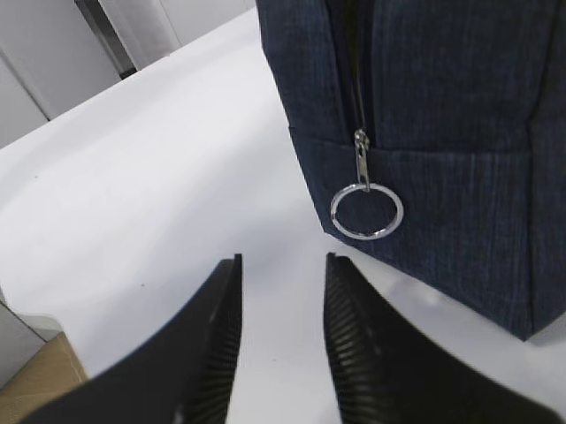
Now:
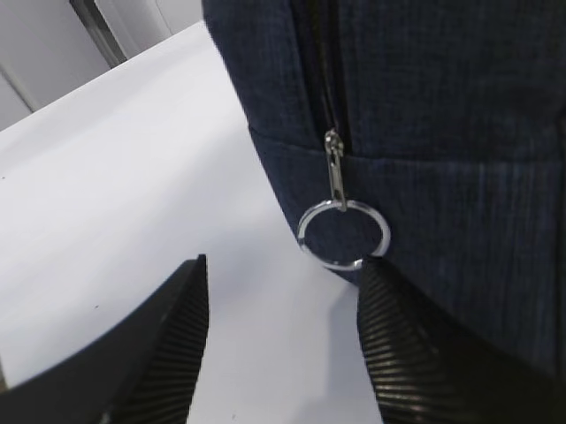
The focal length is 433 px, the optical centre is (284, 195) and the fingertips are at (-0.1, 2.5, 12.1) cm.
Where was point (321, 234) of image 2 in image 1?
[349, 210]
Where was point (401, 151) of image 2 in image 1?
[414, 145]
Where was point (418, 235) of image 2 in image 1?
[425, 210]
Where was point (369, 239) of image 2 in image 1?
[386, 214]
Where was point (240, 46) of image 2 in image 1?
[291, 67]
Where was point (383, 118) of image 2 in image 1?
[400, 121]
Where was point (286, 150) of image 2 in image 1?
[321, 146]
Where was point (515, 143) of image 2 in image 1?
[496, 139]
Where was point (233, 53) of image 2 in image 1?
[284, 72]
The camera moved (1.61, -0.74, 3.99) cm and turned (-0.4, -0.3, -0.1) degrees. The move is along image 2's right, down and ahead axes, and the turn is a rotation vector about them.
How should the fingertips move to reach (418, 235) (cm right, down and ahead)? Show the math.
Same point in image 1: (425, 210)
Lens distortion: small
Corrected for the turn = (425, 210) rotated by (0.4, 0.3, 0.1) degrees = (427, 207)
Shift in y = 207 - 235 = -28 px
Pixels from centre = 207 - 195 = 12 px
Depth = (focal length × move down - pixels from centre × move ahead) / shift = (433 × (-0.74) - 12 × 3.99) / (-28) = (-320.42 - 47.88) / (-28) = -368.3 / (-28) = 13.2 cm
Right of the camera = (x - centre x) × depth / focal length = (418 - 284) × 13.2 / 433 = 4.1 cm
Down from the camera = (y - centre y) × depth / focal length = (235 - 195) × 13.2 / 433 = 1.2 cm
Offset = (right, down, depth) - fingertips = (4.1, 1.2, 13.2) - (-0.1, 2.5, 12.1) = (4.2, -1.3, 1.1) cm
Between the fingers? maybe
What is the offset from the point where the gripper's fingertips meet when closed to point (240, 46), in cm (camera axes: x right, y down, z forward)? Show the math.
Same point in image 1: (291, 67)
Lens distortion: small
Corrected for the turn = (291, 67) rotated by (0.4, 0.3, 0.1) degrees = (294, 64)
Shift in x = 294 - 240 = 54 px
Pixels from centre = 294 - 284 = 10 px
Depth = (focal length × move right - pixels from centre × move ahead) / shift = (433 × 1.61 - 10 × 3.99) / 54 = (697.13 - 39.9) / 54 = 657.23 / 54 = 12.2 cm
Right of the camera = (x - centre x) × depth / focal length = (240 - 284) × 12.2 / 433 = -1.2 cm
Down from the camera = (y - centre y) × depth / focal length = (46 - 195) × 12.2 / 433 = -4.2 cm
Offset = (right, down, depth) - fingertips = (-1.2, -4.2, 12.2) - (-0.1, 2.5, 12.1) = (-1.1, -6.7, 0.1) cm
Between the fingers? no
